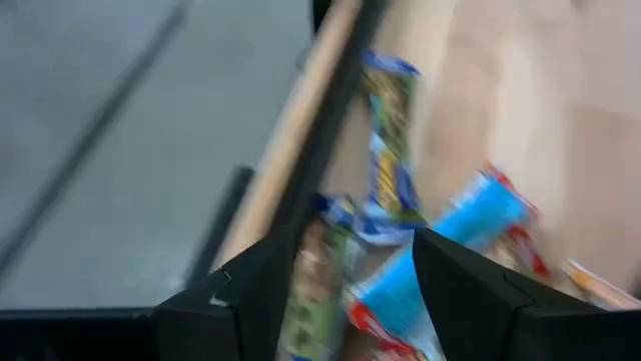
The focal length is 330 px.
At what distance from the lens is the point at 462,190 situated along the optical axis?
19.5 centimetres

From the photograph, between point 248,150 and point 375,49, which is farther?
point 248,150

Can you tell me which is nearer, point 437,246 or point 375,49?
point 437,246

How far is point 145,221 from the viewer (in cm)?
111.8

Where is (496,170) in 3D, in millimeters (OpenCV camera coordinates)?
(106, -8, 199)

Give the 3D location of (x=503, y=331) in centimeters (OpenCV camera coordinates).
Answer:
(3.4, 2.8, 6.1)

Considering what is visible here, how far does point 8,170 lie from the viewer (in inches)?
49.74

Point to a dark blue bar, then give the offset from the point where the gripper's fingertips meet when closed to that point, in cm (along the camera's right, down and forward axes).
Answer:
(389, 140), offset (2.7, -4.3, 7.5)

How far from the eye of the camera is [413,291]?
0.139m

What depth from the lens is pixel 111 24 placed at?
62.37 inches

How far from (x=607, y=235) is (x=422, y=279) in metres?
0.153

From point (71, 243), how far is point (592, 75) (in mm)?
1405

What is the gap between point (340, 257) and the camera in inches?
6.36

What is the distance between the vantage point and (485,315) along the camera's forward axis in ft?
0.217

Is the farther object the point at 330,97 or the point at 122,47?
the point at 122,47

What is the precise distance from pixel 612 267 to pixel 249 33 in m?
1.569

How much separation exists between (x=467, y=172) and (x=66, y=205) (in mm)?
1421

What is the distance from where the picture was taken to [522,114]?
0.706ft
